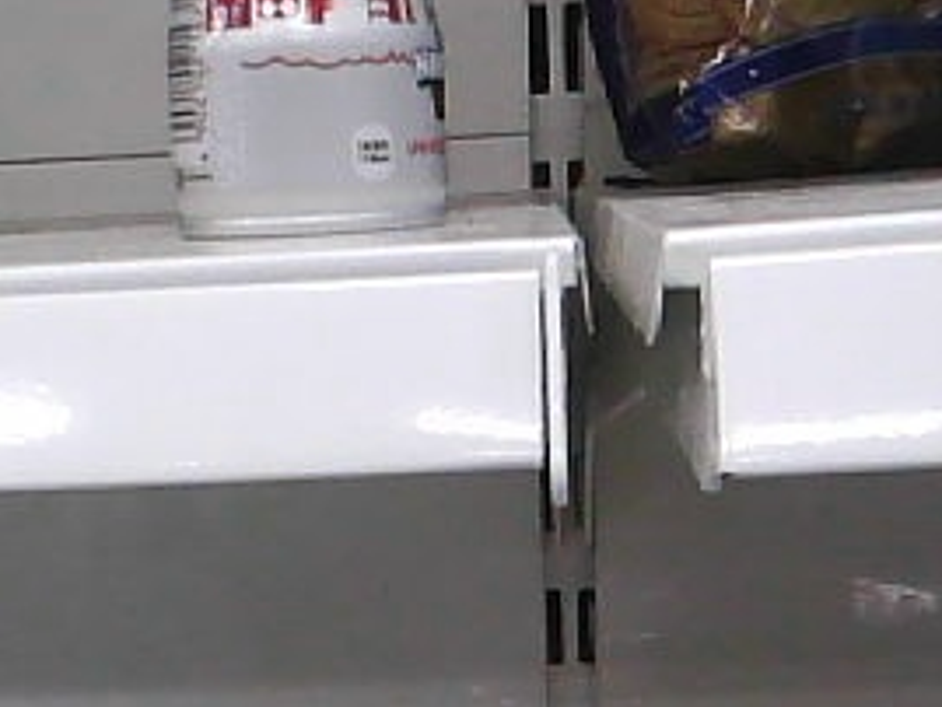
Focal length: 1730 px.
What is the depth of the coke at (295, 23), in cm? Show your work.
Actual size ≈ 4.9 cm
Edges: (170, 29), (436, 18)
Size in pixels = √((436 - 170)² + (29 - 18)²) = 266 px
Depth = focal length × actual size / size in pixels = 1730 × 4.9 / 266 = 31.9 cm
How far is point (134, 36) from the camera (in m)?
0.58
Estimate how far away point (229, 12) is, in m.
0.31
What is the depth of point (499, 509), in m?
0.61
